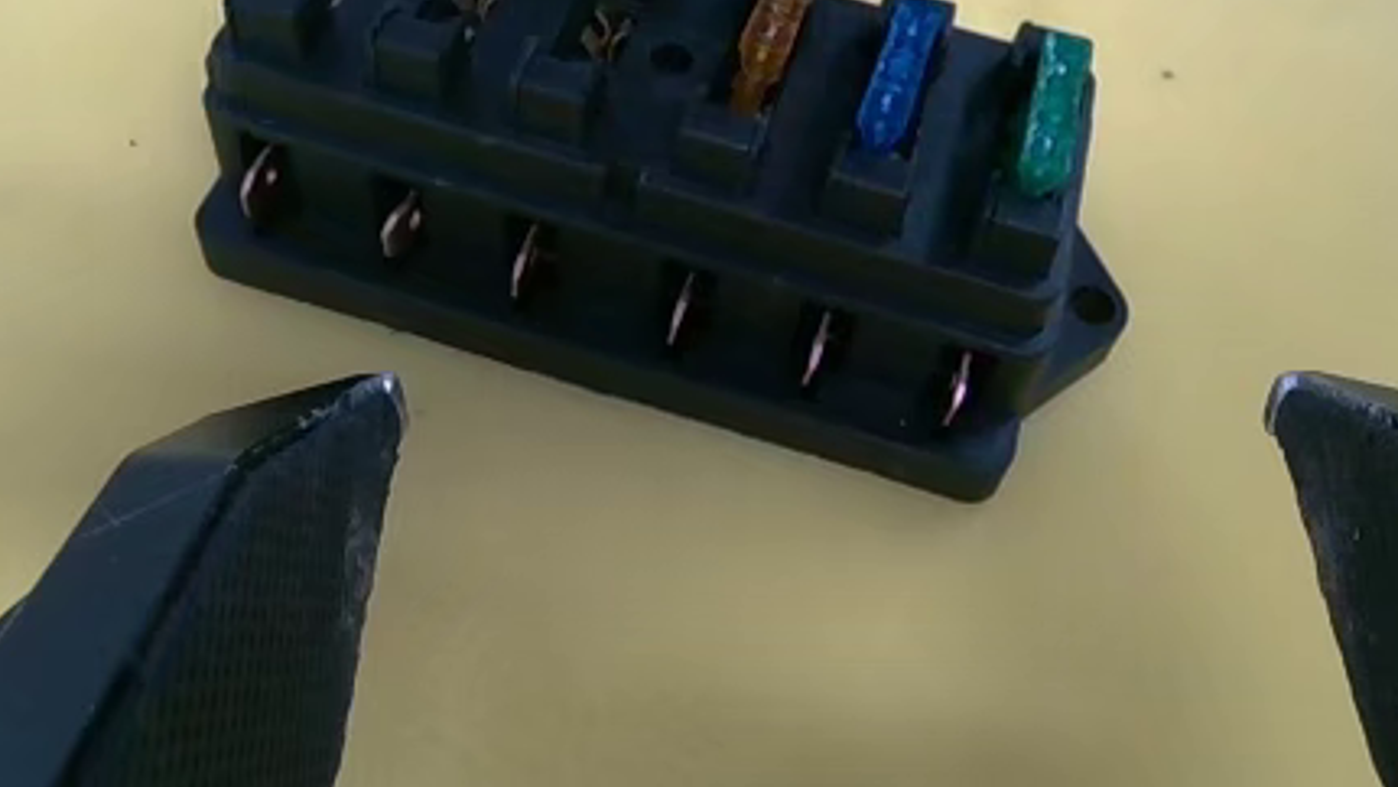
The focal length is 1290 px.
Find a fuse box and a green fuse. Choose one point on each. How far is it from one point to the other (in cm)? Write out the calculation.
Fuse box: pixel (658, 239), depth: about 13.2 cm
Green fuse: pixel (1045, 112), depth: about 13.0 cm
Gap across the image: about 4.1 cm
Depth gap = 13.2 - 13.0 = 0.2 cm
Distance = sqrt(gap across the image^2 + depth gap^2) = sqrt(4.1^2 + 0.2^2) = 4.1 cm
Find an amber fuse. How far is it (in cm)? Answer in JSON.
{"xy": [778, 30], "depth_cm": 13.3}
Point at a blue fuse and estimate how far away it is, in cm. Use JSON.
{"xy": [898, 69], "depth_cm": 13.2}
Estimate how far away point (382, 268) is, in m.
0.14
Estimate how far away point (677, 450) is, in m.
0.14
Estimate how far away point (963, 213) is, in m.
0.13
